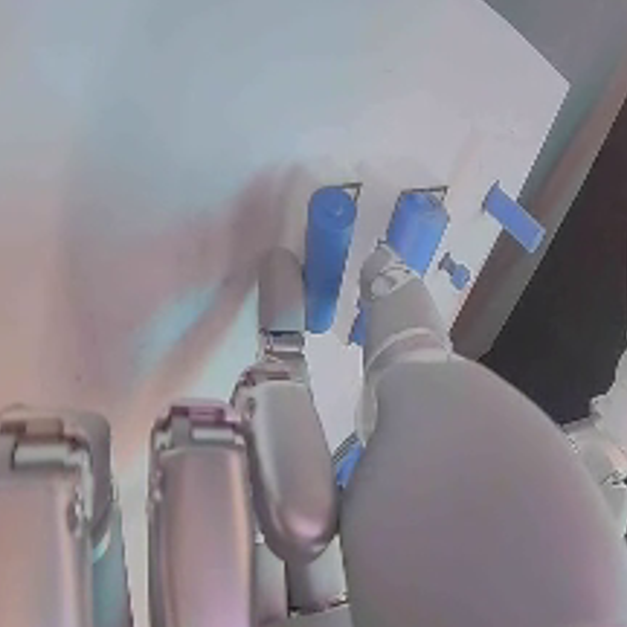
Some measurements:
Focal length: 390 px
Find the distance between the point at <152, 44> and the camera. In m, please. ~0.075 metres
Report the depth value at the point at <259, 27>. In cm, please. ~9.0 centimetres
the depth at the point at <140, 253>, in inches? ~4.0 inches
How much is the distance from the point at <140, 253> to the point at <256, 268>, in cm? ~4.6 centimetres
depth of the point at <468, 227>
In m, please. ~0.258 metres
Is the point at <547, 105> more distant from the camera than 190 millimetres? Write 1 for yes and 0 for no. 1
